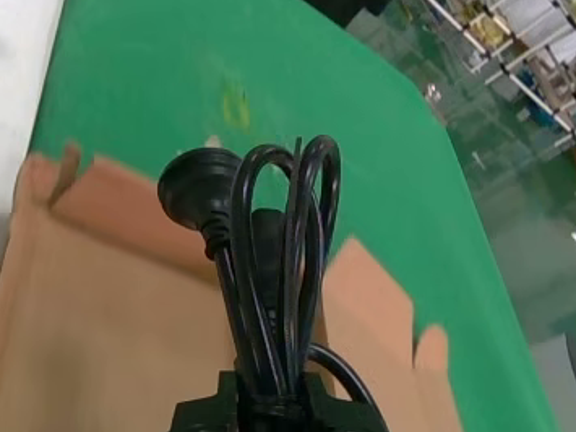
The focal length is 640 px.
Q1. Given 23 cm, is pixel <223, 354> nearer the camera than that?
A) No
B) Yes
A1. A)

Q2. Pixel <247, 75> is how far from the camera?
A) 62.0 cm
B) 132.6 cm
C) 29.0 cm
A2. A)

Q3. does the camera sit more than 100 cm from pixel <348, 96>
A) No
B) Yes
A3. A)

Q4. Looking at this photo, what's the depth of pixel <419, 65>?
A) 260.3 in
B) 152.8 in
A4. B)

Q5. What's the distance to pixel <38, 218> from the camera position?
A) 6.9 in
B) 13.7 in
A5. B)

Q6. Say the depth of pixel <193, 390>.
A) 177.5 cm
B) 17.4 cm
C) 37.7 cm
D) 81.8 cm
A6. C)

